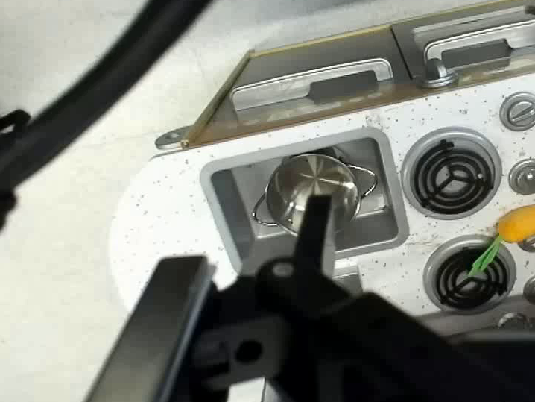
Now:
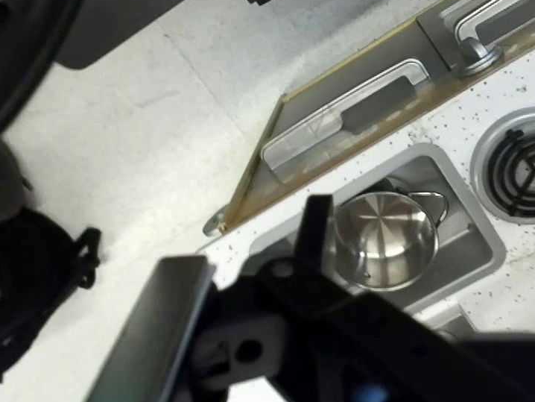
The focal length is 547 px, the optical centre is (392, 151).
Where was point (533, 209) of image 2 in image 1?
[440, 207]
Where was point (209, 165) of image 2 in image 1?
[160, 89]
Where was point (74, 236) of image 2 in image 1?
[2, 113]
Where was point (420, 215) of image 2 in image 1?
[350, 185]
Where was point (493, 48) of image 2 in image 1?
[452, 73]
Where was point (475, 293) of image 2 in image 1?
[372, 260]
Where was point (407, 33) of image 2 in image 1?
[379, 35]
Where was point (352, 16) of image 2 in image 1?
[336, 3]
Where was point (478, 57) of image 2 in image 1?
[438, 76]
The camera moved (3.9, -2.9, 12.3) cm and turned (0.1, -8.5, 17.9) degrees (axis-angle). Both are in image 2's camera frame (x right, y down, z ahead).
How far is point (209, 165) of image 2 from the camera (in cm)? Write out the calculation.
Same point in image 1: (160, 89)
Lens distortion: small
Without the rotation = (160, 89) rotated by (-0.1, 8.5, -17.9) degrees = (242, 151)
Shift in x = 242 - 209 = 33 px
Pixels from centre = 242 - 392 = -150 px
Depth = (focal length * move right - pixels from centre * move ahead) / shift = (547 * 3.9 - (-150) * 12.3) / 33 = (2133.3 - (-1845)) / 33 = 3978.3 / 33 = 120.6 cm
